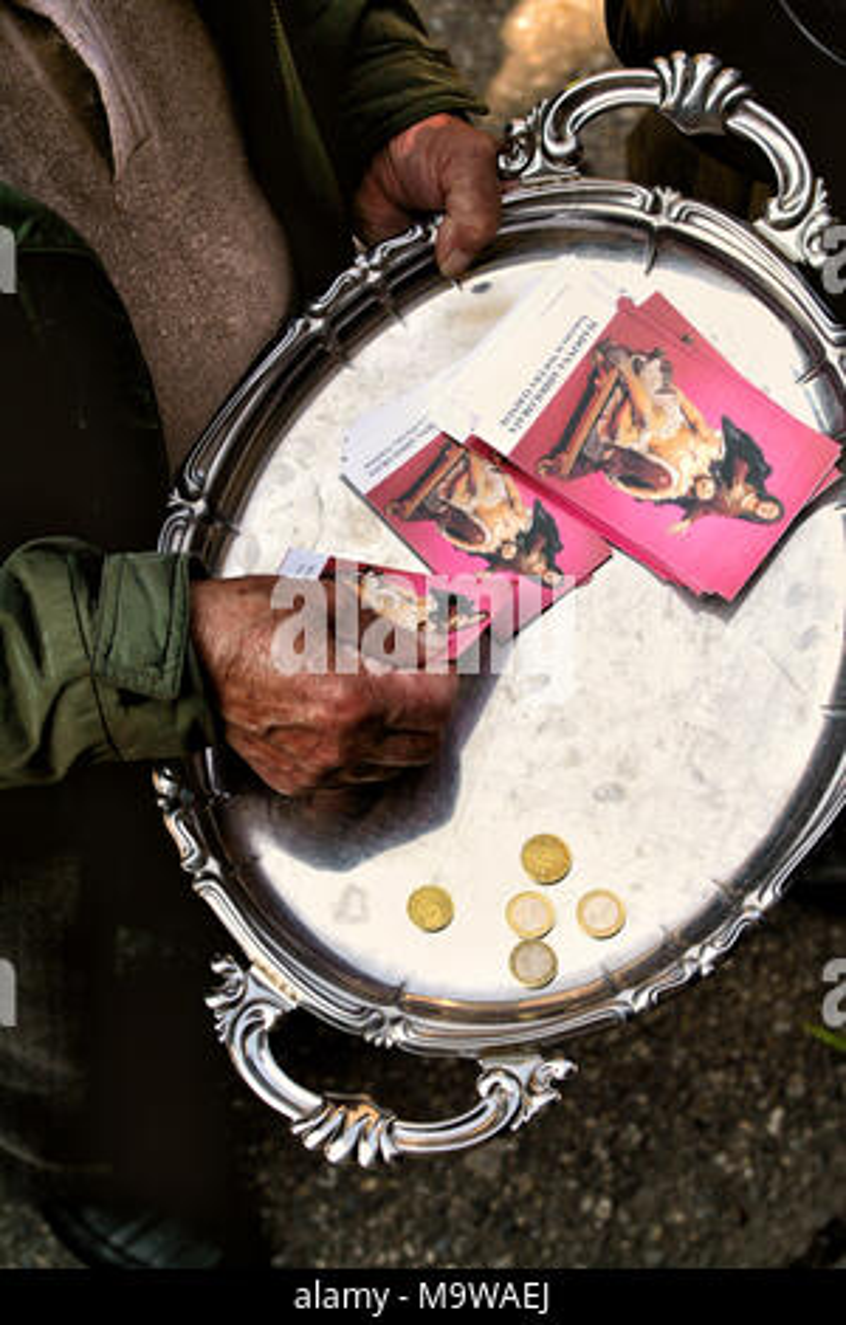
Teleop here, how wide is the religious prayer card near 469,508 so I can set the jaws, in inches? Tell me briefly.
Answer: Maybe 2.4in.
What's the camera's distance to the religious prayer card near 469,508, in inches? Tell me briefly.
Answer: Its depth is about 29.8in.
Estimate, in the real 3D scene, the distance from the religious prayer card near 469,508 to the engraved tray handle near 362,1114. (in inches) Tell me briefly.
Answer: Estimated: 11.0in.
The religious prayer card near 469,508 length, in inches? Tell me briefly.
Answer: close to 5.1in
